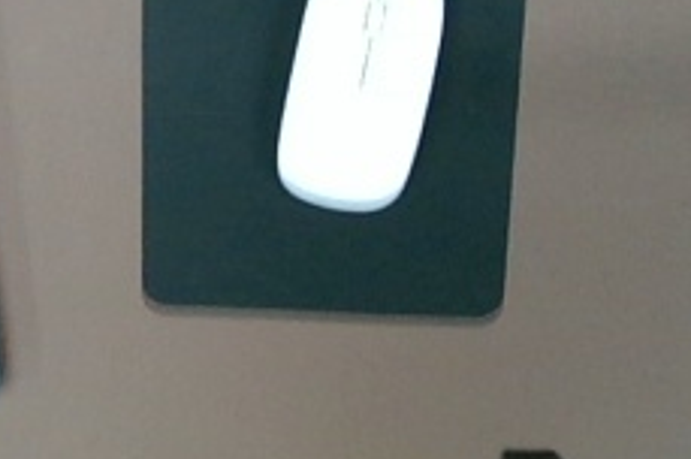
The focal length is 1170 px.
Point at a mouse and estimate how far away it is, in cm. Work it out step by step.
Location: (375, 10)
Edge pixels: (292, 61), (431, 92)
Size in pixels = sqrt((431 - 292)^2 + (92 - 61)^2) = 142 px
Real size ≈ 5.9 cm
Depth = focal length * real size / size in pixels = 1170 * 5.9 / 142 = 48.6 cm
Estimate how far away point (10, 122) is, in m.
0.52
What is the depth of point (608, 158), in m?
0.51
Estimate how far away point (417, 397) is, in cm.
54.6
